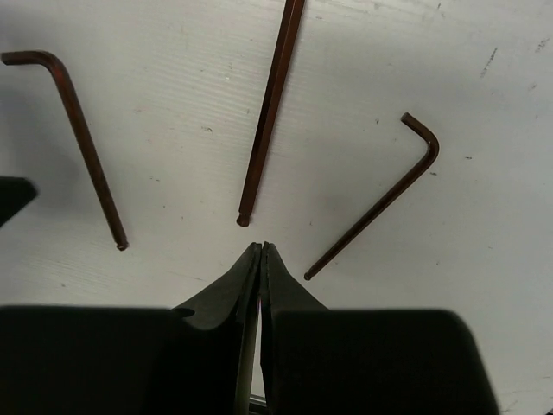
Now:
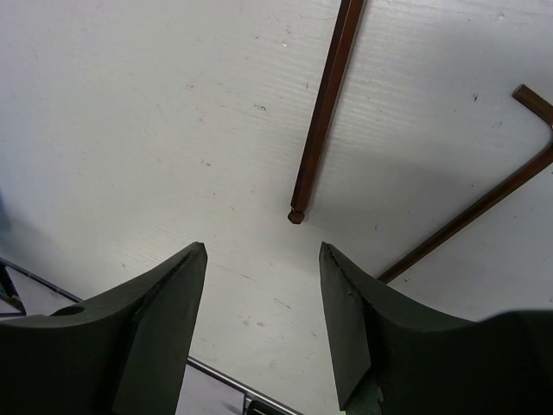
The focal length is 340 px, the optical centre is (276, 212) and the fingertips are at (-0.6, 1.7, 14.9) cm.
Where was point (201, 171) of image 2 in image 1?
[150, 187]
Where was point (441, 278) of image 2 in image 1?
[363, 258]
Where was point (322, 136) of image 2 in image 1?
[265, 151]
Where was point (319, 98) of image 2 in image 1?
[261, 119]
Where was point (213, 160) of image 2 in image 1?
[163, 176]
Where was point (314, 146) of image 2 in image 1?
[259, 160]
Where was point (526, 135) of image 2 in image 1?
[412, 147]
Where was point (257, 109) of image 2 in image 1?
[204, 130]
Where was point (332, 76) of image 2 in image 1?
[272, 101]
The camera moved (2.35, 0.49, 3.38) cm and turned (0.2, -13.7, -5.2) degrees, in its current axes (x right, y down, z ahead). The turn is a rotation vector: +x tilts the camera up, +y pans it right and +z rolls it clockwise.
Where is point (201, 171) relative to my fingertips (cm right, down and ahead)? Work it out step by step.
Same point in image 1: (150, 187)
Lens distortion: small
Without the rotation = (150, 187) rotated by (-0.2, 13.7, 5.2) degrees = (239, 182)
Shift in x = 239 - 201 = 38 px
Pixels from centre = 239 - 276 = -37 px
Depth = (focal length * move right - pixels from centre * move ahead) / shift = (340 * 2.35 - (-37) * 3.38) / 38 = (799 - (-125.06)) / 38 = 924.06 / 38 = 24.3 cm
Right of the camera = (x - centre x) * depth / focal length = (201 - 276) * 24.3 / 340 = -5.4 cm
Down from the camera = (y - centre y) * depth / focal length = (171 - 212) * 24.3 / 340 = -2.9 cm
From the fingertips = (right, down, depth) - fingertips = (-5.4, -2.9, 24.3) - (-0.6, 1.7, 14.9) = (-4.8, -4.6, 9.4) cm
Would the fingertips close on that exact spot? no
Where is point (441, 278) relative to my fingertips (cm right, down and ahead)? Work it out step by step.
Same point in image 1: (363, 258)
Lens distortion: small, but the point shifts too little to triangulate reliably
Depth by eye ≈ 20.5 cm
Right of the camera ≈ 10.1 cm
Down from the camera ≈ 4.0 cm
From the fingertips = (right, down, depth) - fingertips = (10.1, 4.0, 20.5) - (-0.6, 1.7, 14.9) = (10.7, 2.3, 5.6) cm
Would the fingertips close on that exact spot? no
